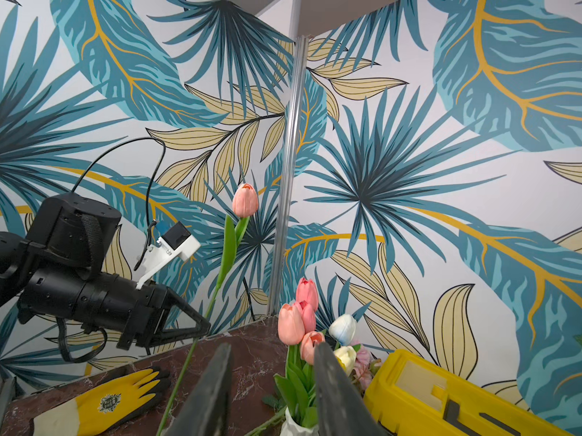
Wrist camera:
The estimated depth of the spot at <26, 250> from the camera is 9.1 in.
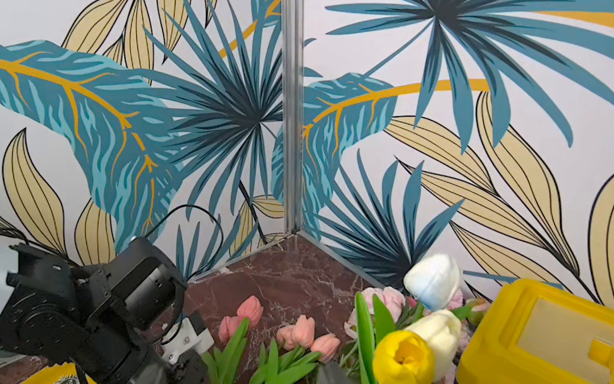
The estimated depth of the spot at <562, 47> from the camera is 20.0 in.
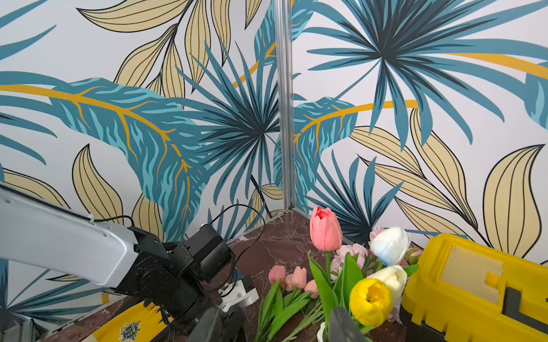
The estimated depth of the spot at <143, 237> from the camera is 14.3 in.
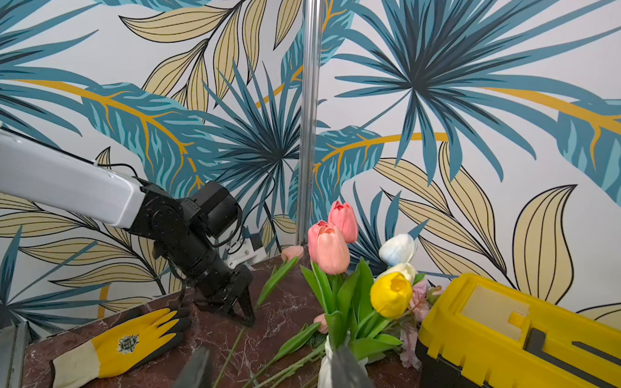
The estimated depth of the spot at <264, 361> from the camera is 22.5 in.
